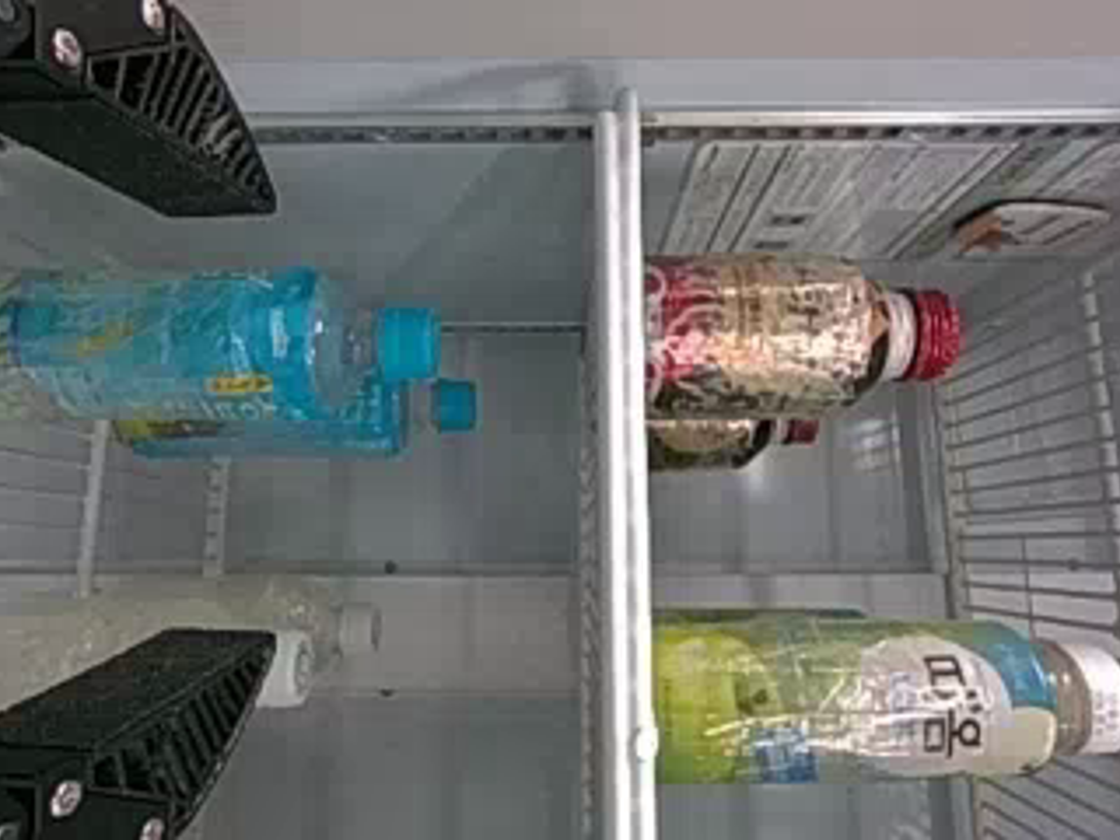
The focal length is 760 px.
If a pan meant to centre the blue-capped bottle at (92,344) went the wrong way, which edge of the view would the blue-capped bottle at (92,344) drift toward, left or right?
left

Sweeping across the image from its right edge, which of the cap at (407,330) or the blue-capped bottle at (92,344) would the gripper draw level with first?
the cap

